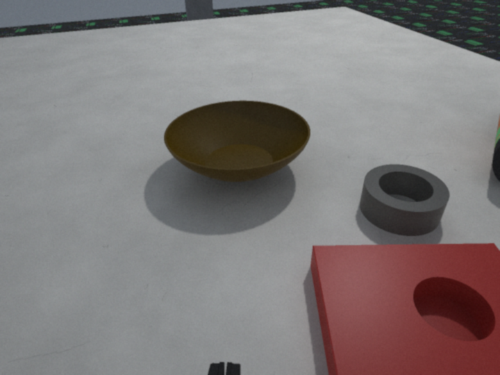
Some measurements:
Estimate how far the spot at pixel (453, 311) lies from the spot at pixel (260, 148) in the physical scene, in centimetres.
17
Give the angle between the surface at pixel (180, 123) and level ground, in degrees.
65
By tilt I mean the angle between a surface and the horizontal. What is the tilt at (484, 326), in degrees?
90
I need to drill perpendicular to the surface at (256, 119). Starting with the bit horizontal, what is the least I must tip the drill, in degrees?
42
